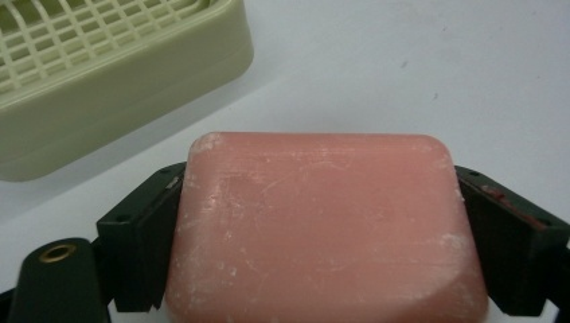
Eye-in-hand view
How far does the spot at pixel <491, 206> lie from the point of view of this shot in millimetres?

69mm

How far off is the spot at pixel <442, 109> from whoever took this picture in millimetres?

132mm

Compared with the spot at pixel <291, 101>, is the spot at pixel <413, 198> closer to the camera? (yes/no)

yes

